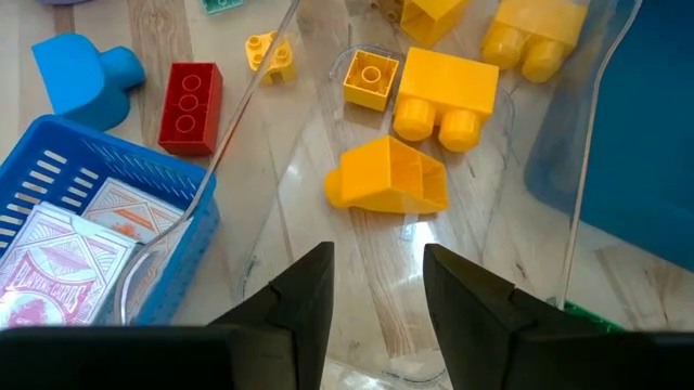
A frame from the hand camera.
In the wrist view, how should the gripper be shifted to sit in line with the small blue basket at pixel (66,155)?
Left by 18.4 cm / up by 0.5 cm

Are my finger tips less than 14 cm off from the yellow brick at pixel (367,86)?
Nope

